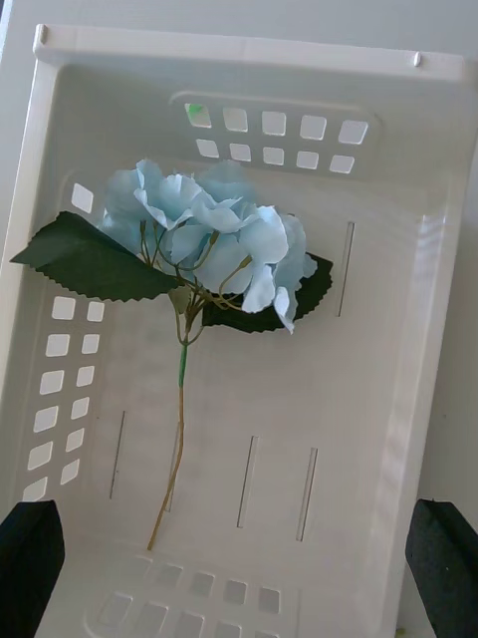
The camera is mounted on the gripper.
- the point at column 383, row 335 depth estimate: 30.0 centimetres
- the point at column 311, row 114 camera distance: 23.6 centimetres
- estimated depth of the point at column 269, row 421: 30.7 centimetres
- camera depth of the point at column 364, row 592: 28.8 centimetres
- the point at column 78, row 94 depth: 23.6 centimetres
